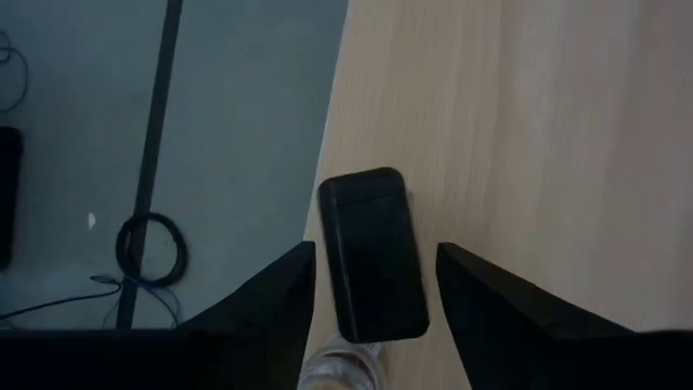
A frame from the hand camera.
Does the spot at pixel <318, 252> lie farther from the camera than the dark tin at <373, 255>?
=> Yes.
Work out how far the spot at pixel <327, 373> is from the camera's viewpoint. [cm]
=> 14.2 cm.
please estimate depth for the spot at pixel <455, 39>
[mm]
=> 194 mm.
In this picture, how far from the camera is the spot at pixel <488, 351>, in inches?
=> 3.0 in.
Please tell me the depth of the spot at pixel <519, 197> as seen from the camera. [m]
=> 0.181 m.
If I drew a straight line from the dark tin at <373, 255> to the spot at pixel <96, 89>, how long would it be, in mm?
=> 1712 mm.
